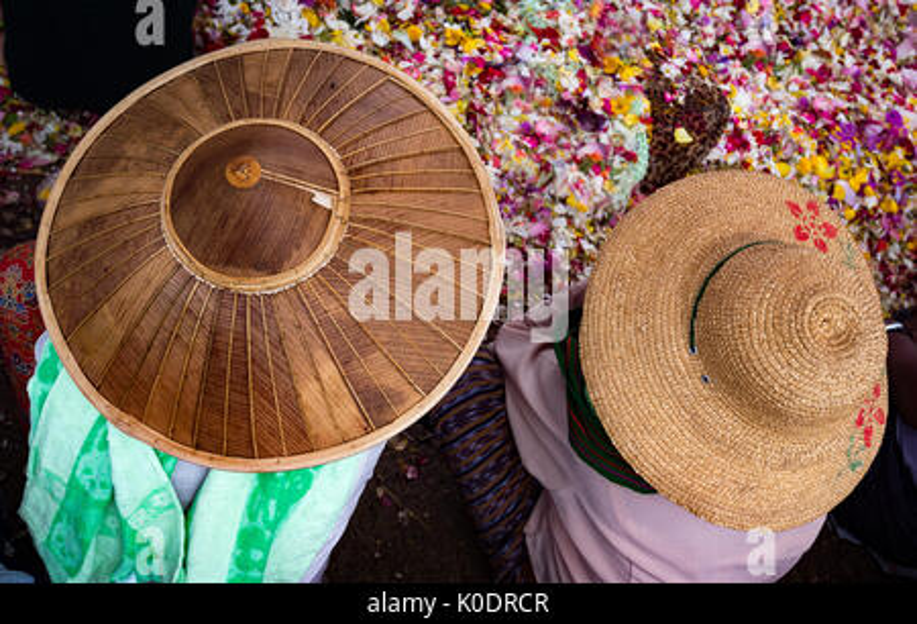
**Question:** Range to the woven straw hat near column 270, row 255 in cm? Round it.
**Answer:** 58

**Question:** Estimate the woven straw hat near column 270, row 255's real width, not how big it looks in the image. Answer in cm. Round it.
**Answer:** 45

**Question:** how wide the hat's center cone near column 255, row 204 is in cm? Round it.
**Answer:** 17

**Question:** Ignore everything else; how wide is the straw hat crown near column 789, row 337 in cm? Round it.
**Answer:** 18

